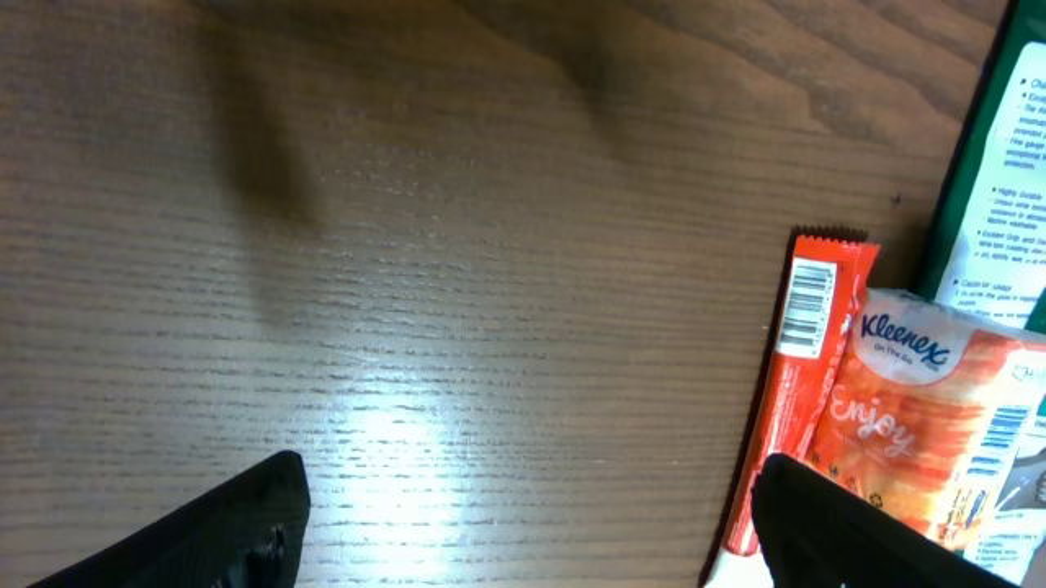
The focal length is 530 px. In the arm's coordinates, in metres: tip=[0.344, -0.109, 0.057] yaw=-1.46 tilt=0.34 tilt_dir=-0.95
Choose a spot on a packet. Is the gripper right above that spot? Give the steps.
Packet: pixel (834, 262)
Spot straight below the gripper: (457, 346)
Gap right in the image ≈ 0.124 m
Gap up in the image ≈ 0.021 m
Image right, in the arm's axes = (cos(yaw), sin(yaw)) = (cos(-1.46), sin(-1.46)) = (0.111, -0.994)
Image up, in the arm's axes = (-sin(yaw), cos(yaw)) = (0.994, 0.111)
Move = gap right × image right + gap up × image up = 0.124 × (0.111, -0.994) + 0.021 × (0.994, 0.111) = (0.035, -0.121) m
New position = tip + move = (0.344, -0.109) + (0.035, -0.121) = (0.379, -0.230) m
Length of the move = √(0.035² + (-0.121)²) = 0.126 m
Lined up (within 0.02 m)? 0.126 ≥ 0.02, so no
